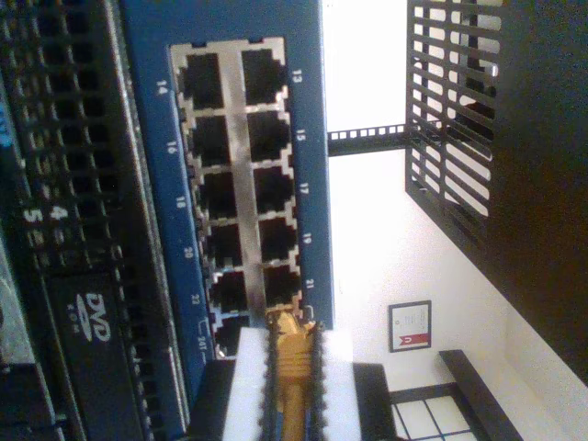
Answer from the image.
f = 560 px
the point at (x=370, y=42) camera distance (metres)	2.61
true distance the point at (x=372, y=326) to the point at (x=391, y=206) (metres)	0.95
camera range to the point at (x=61, y=128) (metres)	0.12
the point at (x=61, y=128)–the lowest ports seen at (x=234, y=184) distance (metres)	0.04
